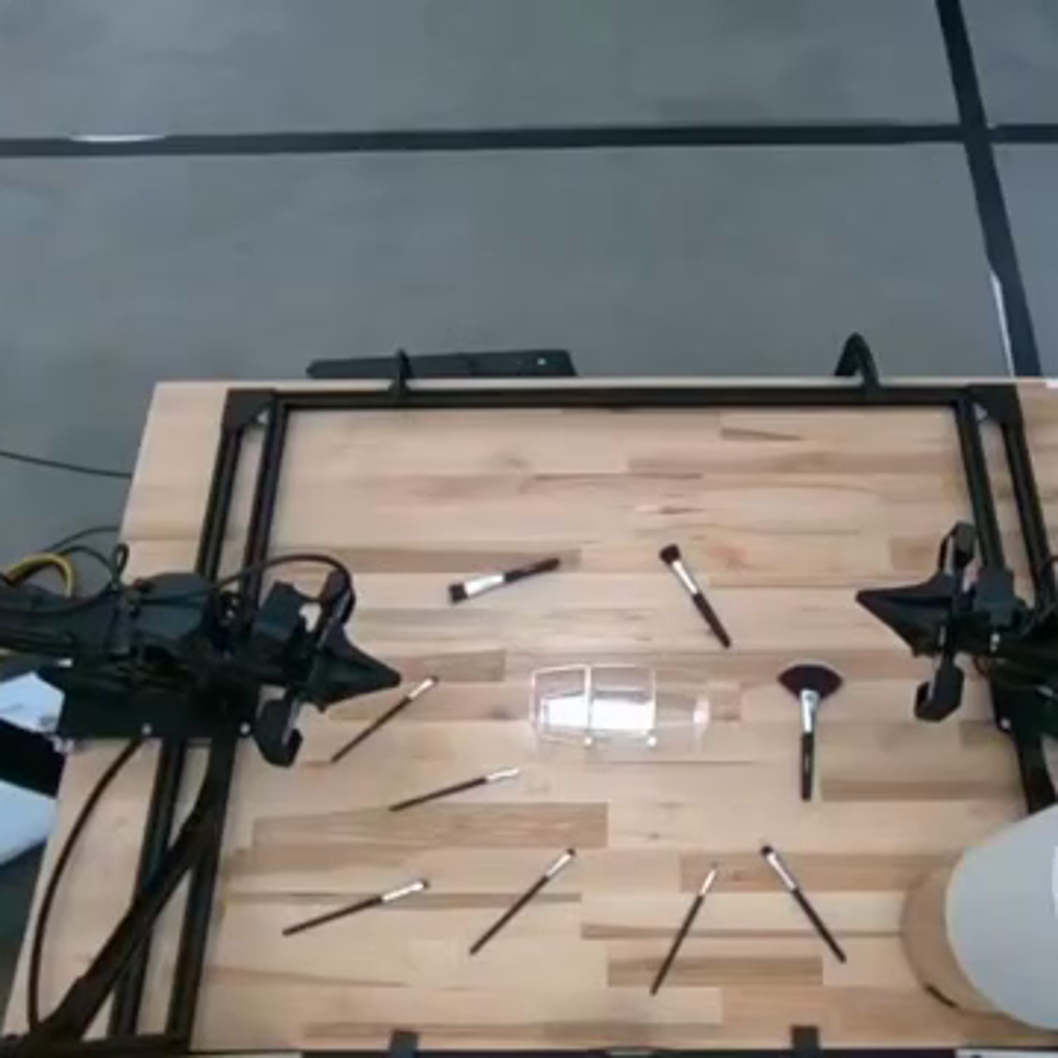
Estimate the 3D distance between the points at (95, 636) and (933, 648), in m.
0.760
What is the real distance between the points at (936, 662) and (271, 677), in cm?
60.2
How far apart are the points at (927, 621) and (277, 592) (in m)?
0.578
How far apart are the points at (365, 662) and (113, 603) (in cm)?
23.9
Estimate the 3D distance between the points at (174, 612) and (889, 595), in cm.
62.8
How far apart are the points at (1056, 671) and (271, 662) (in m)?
0.703
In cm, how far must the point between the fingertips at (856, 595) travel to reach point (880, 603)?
2.4
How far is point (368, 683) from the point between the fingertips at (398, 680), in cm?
2.7
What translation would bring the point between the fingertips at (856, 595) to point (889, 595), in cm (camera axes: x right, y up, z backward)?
2.7, 0.1, 1.0
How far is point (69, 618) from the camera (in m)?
0.858
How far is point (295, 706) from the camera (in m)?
0.836
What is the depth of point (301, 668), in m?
0.840
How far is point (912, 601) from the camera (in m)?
0.870
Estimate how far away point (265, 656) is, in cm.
81.6
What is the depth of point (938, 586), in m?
0.855
